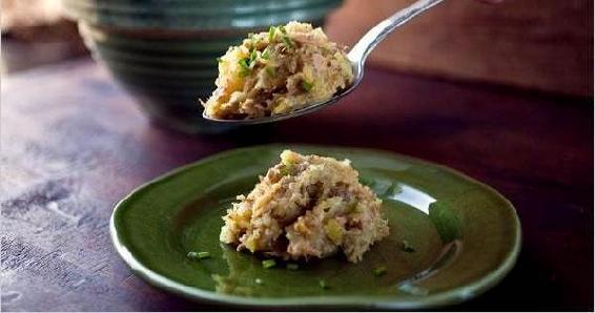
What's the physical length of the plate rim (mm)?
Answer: 180
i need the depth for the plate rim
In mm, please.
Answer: 492
